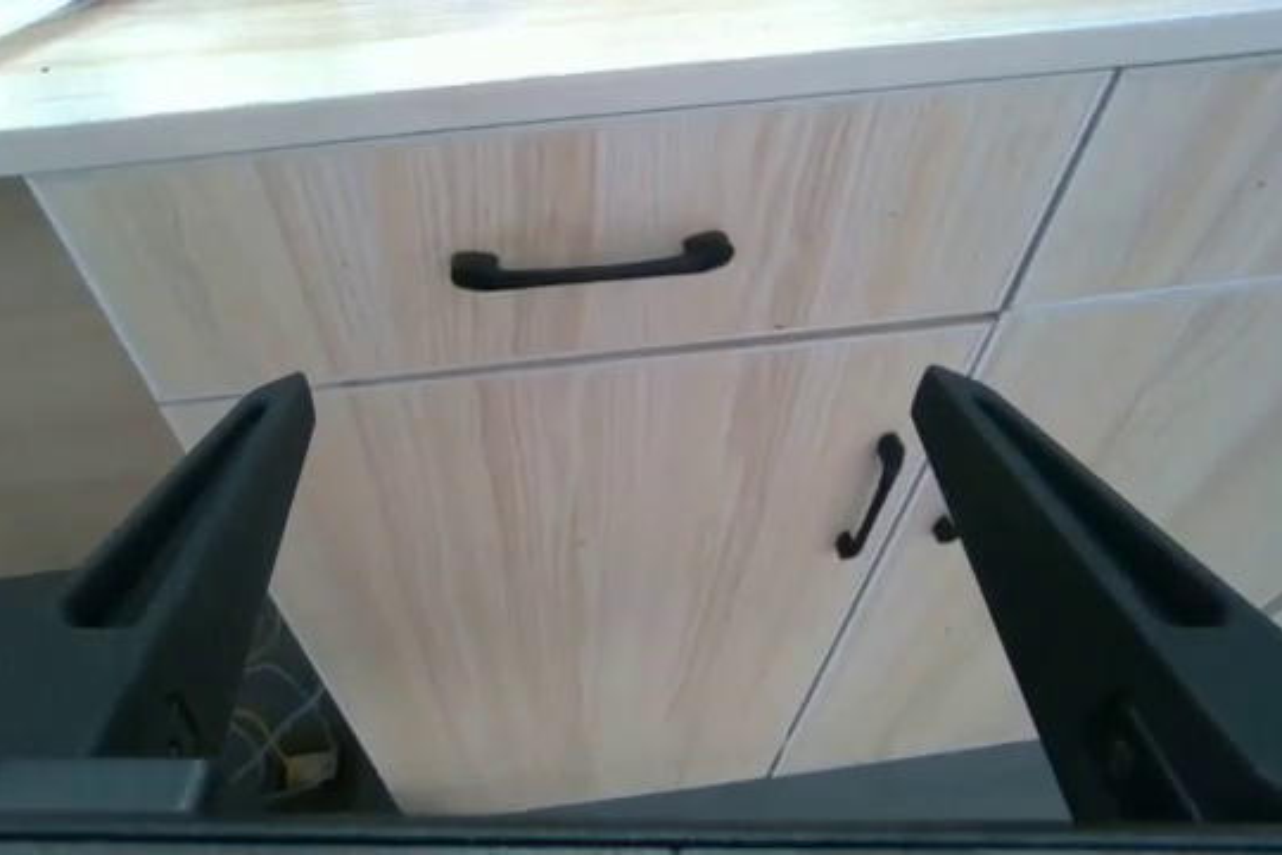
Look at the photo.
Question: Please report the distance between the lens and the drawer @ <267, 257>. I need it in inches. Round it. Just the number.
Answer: 14

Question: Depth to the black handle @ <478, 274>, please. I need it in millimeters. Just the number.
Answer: 355

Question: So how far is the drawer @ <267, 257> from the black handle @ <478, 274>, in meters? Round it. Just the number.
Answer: 0.09

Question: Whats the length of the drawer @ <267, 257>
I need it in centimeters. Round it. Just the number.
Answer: 46

